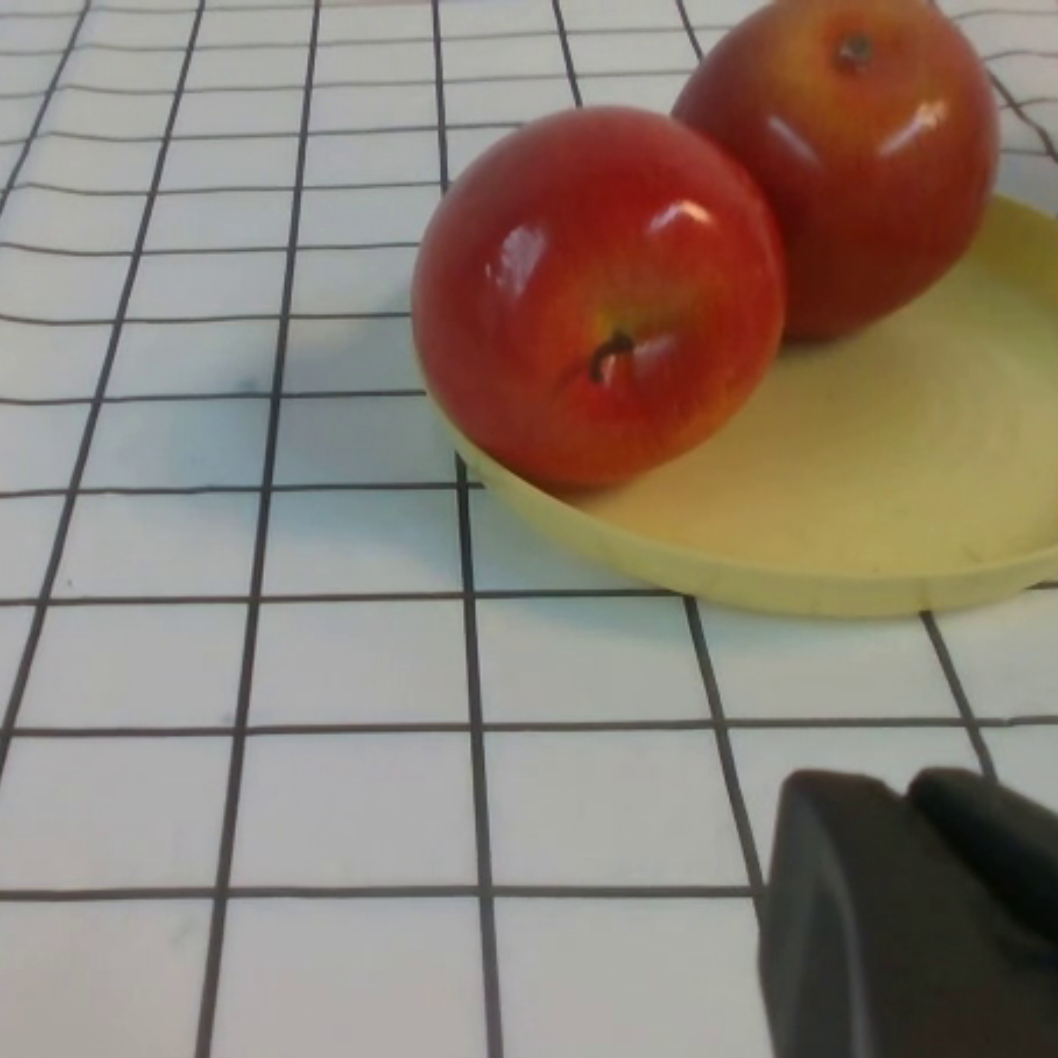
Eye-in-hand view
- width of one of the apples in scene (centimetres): 8
